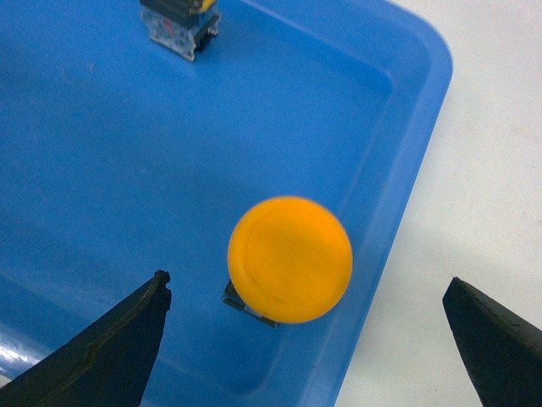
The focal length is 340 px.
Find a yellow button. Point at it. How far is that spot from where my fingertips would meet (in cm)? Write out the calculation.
Where the fingertips would meet: at (307, 288), depth ≈ 10.1 cm
Yellow button: at (290, 259), depth ≈ 10.1 cm
Ahead = object depth - fingertip depth = 10.1 - 10.1 = 0.0 cm
Right of the fingertips ≈ -0.5 cm
Down from the fingertips ≈ -0.9 cm
Distance = √(ahead² + right² + down²) = √(0.0² + (-0.5)² + (-0.9)²) = 1.0 cm
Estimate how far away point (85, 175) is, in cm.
17.5
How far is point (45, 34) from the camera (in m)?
0.198
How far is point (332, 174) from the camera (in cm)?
19.7
